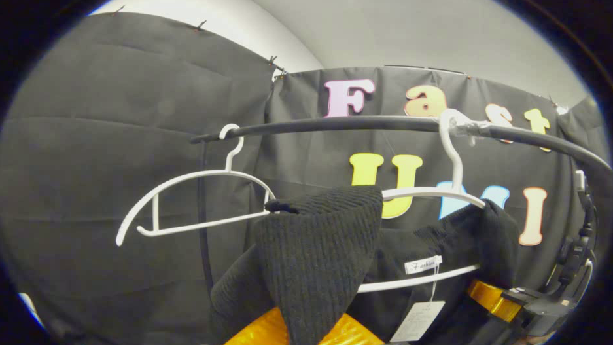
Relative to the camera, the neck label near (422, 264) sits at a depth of 20 centimeters.
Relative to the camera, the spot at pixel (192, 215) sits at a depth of 81 centimeters.
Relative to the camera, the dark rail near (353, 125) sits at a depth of 25 centimeters.
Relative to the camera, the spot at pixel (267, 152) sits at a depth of 109 centimeters.
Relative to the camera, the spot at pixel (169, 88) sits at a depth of 71 centimeters.
